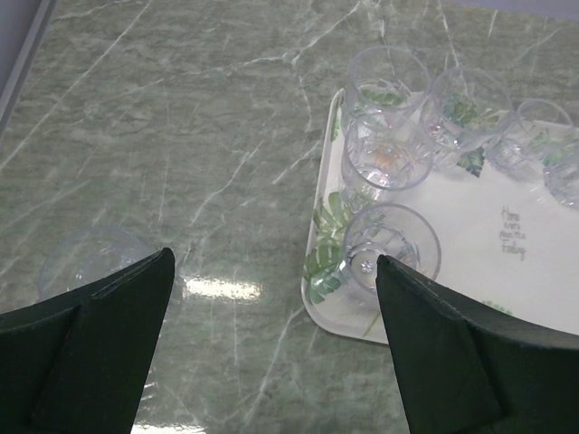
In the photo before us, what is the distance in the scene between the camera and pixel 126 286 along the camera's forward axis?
107 millimetres

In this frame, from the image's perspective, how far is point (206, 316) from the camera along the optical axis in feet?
1.16

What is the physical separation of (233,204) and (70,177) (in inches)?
7.22

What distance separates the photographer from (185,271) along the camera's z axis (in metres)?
0.37

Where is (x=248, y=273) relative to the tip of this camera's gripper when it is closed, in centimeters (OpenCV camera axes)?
(-3.6, 3.9, 22.2)

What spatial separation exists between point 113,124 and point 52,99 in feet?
0.27

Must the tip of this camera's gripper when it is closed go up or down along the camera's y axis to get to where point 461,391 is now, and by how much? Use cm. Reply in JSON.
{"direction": "down", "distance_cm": 2.0}

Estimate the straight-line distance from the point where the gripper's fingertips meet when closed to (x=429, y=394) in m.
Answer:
0.08

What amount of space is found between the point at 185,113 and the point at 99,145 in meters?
0.10

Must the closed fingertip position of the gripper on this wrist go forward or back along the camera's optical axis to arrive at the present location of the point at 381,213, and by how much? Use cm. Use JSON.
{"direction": "forward", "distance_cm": 21.0}

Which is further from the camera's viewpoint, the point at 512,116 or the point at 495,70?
the point at 495,70

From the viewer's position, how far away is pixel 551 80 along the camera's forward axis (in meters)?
0.50

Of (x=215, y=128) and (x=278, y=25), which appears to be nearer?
(x=215, y=128)

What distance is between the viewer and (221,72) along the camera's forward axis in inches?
17.84

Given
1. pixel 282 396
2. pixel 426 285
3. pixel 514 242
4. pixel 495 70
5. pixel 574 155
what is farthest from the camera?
pixel 495 70

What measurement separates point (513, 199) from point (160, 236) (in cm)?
41.1

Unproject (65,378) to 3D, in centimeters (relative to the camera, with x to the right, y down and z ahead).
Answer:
(-5.0, 3.6, 7.9)

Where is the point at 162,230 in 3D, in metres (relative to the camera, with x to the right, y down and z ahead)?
(-0.135, 0.012, 0.378)

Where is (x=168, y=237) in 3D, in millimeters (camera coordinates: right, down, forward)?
(-127, 19, 376)

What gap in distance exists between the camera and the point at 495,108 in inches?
18.64

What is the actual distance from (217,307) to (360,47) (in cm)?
39.4

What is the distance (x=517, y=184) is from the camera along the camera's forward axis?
1.411 ft

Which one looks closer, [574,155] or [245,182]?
[245,182]

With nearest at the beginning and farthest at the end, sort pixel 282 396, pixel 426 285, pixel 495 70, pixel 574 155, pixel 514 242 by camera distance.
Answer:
pixel 426 285, pixel 282 396, pixel 514 242, pixel 574 155, pixel 495 70

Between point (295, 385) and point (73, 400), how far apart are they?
28.9cm

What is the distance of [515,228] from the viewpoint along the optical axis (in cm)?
40.9

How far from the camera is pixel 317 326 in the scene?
36.0 centimetres
